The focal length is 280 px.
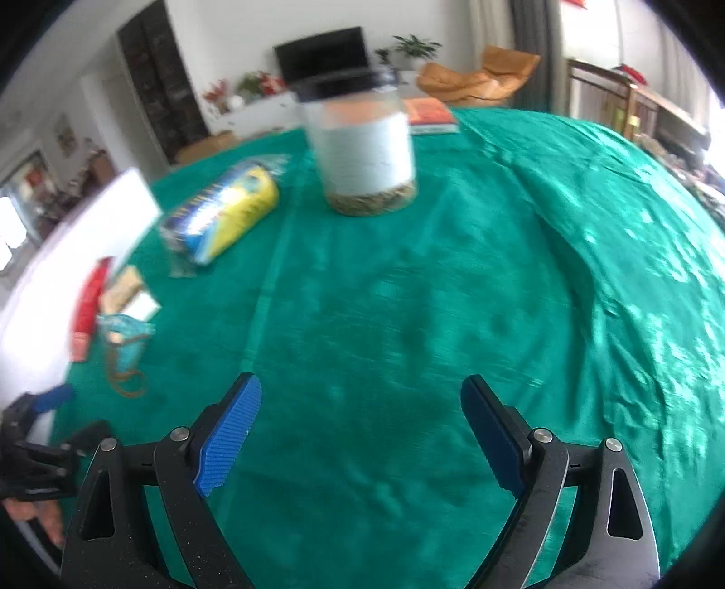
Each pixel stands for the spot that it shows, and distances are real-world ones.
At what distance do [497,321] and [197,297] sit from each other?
21.4 centimetres

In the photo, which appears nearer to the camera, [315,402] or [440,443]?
[440,443]

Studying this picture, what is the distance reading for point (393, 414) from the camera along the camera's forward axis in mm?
120

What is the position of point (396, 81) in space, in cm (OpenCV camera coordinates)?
(2.6, -15.5, 15.3)

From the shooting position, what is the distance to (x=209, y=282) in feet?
0.68

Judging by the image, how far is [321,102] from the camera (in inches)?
6.00

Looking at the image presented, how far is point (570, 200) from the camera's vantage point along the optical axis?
0.636ft

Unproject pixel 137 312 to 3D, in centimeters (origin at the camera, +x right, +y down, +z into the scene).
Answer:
(-18.6, 1.0, 18.1)

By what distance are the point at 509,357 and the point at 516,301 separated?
3.8 cm

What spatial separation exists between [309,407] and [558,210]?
0.24m

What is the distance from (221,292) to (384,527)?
188 millimetres

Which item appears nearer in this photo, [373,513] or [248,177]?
[373,513]

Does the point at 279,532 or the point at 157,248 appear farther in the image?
the point at 157,248

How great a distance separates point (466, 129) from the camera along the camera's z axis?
33.0 cm

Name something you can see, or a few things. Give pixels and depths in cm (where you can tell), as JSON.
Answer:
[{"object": "roll", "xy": [226, 217], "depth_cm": 21.0}, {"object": "clear black-lidded jar", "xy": [362, 145]}]

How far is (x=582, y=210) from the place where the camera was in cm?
18.5

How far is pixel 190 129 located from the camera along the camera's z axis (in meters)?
2.31

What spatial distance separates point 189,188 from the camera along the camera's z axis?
0.39 m
